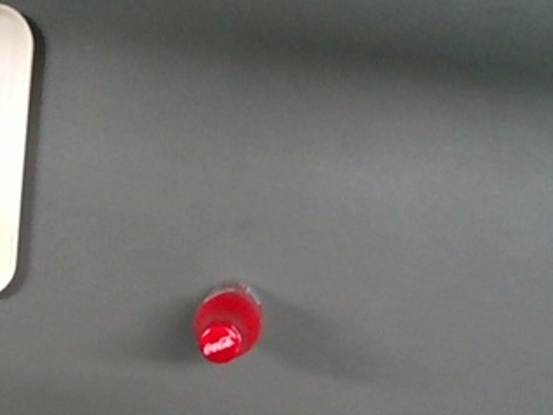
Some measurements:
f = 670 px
If you measured straight from the spot at pixel (261, 238) to the spot at pixel (94, 115) with a ruler, what would you get? In inches, please.
Answer:
Just about 7.4 in.
Under 15 in from the camera, the spot at pixel (127, 49)?
Answer:
Nope
Tell me the distance between the camera and the spot at pixel (94, 115). In inches, please.
Answer:
Its depth is about 24.1 in.
How far is the spot at pixel (482, 205) from where the picture was taken? In inches, please.
Answer:
It's about 24.2 in away.
What distance separates the spot at pixel (157, 127) from the camera? In inches, please.
Answer:
24.1 in or so.
How far does the spot at pixel (261, 238) lie from the point of view of this shot? In inches, please.
Answer:
About 24.1 in from the camera.
At what distance from the camera does the spot at pixel (381, 325) appear? In inches, please.
Answer:
It's 24.1 in away.
For the log: distance between the spot at pixel (482, 205) and the spot at pixel (127, 49)? In inches, please.
Answer:
It comes to 13.6 in.
